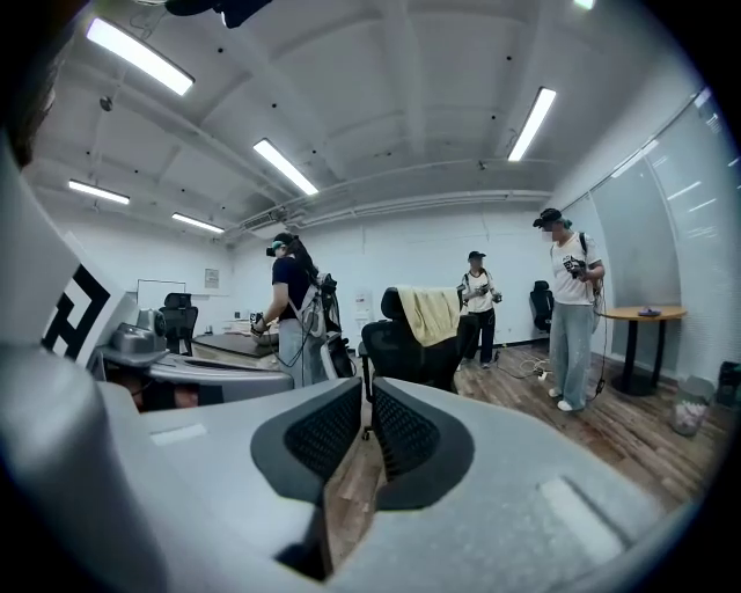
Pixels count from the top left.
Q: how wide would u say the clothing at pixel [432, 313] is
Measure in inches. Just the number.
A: 7
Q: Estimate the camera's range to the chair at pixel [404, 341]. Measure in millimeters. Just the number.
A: 706
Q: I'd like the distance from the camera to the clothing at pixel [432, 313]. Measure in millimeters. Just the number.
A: 525
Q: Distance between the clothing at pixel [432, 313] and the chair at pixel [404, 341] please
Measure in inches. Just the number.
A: 9
